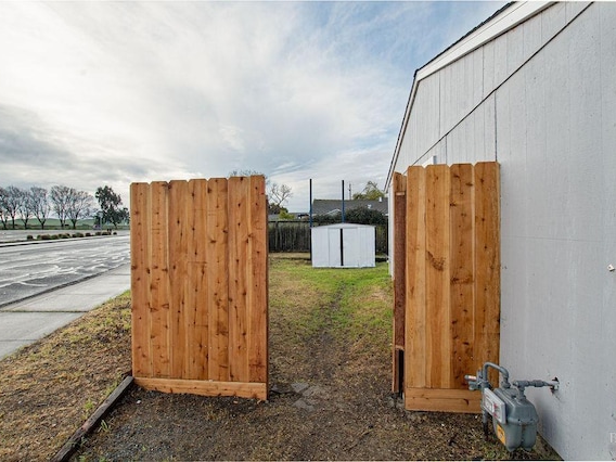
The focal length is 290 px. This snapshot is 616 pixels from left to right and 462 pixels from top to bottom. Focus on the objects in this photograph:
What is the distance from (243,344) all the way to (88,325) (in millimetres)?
3257

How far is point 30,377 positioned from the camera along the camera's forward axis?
3053 millimetres

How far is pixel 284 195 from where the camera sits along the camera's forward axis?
40.0m

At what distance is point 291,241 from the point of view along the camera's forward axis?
55.0ft

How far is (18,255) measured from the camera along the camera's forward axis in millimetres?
15080

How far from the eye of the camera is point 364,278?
348 inches

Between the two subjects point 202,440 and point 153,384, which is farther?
point 153,384

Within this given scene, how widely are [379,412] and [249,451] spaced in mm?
1069

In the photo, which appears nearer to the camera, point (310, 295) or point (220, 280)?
point (220, 280)

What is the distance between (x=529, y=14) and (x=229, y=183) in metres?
2.62

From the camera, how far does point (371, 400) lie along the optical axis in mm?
2601

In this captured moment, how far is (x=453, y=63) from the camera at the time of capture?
3.78 m

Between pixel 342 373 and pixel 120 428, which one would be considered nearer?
pixel 120 428

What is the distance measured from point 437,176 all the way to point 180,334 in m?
2.68

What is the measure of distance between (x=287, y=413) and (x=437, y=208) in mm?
2115

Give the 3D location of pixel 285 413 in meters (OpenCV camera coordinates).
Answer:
(-0.18, 1.52, 2.45)

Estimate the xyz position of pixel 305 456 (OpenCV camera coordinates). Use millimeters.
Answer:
(-13, 1526, 1995)

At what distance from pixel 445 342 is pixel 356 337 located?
179 centimetres

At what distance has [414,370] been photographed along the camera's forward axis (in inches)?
96.8

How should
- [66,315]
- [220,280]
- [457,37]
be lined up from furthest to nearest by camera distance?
[66,315] > [457,37] > [220,280]

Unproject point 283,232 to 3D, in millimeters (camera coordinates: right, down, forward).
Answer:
(-1342, 103, 16777)

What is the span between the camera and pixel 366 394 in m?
2.70

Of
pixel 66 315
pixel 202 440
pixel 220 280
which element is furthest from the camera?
pixel 66 315
